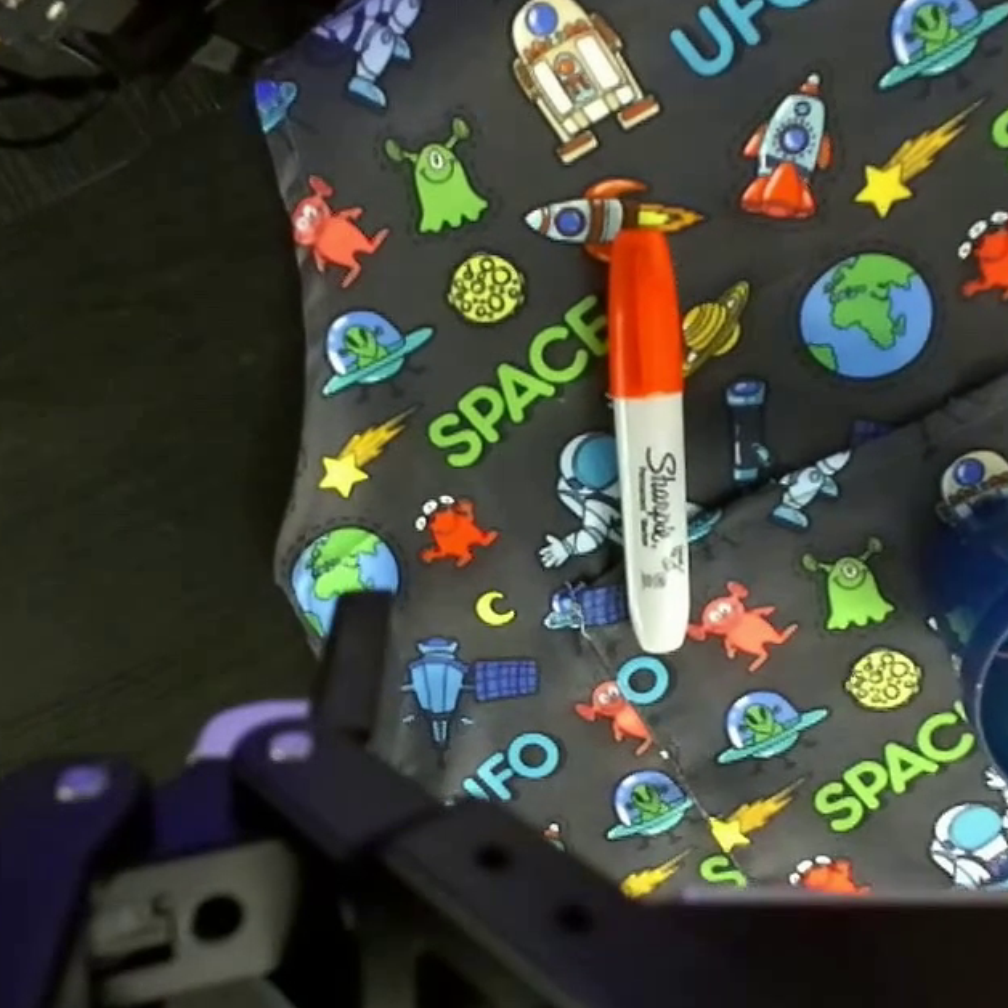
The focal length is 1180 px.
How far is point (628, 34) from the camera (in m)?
0.348
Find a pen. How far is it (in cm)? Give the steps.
Location: (649, 445)
Edge pixels: (642, 228), (655, 651)
Span in the image = √((655 - 642)² + (651 - 228)²) = 423 px
Real span ≈ 13.8 cm
Distance from the camera = focal length · real span / span in the image = 1180 · 13.8 / 423 = 38.5 cm
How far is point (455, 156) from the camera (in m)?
0.363
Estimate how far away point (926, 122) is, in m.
0.350
